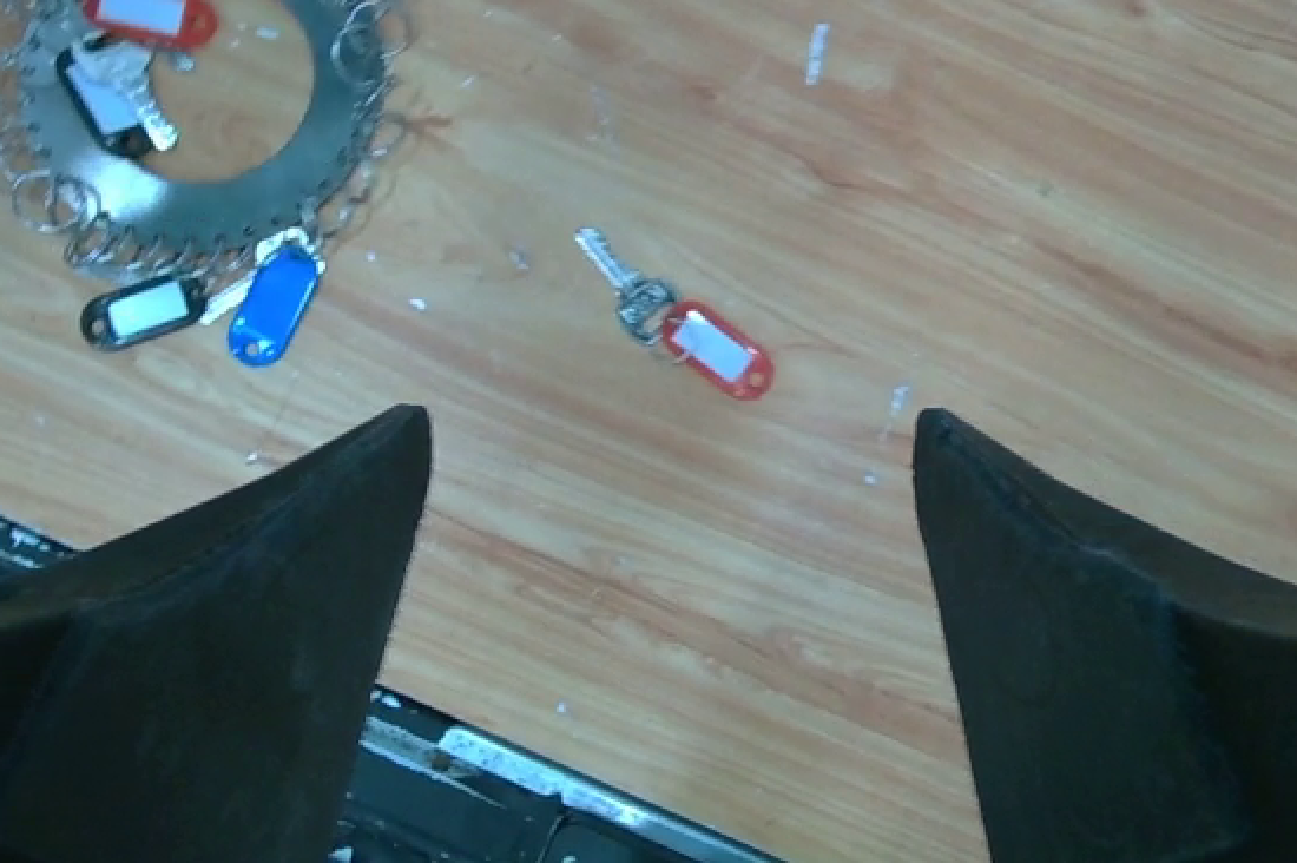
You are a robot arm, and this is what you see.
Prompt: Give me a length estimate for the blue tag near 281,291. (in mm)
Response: about 47 mm

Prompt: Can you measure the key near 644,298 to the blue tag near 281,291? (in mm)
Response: about 140 mm

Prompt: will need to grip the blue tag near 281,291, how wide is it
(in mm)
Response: about 23 mm

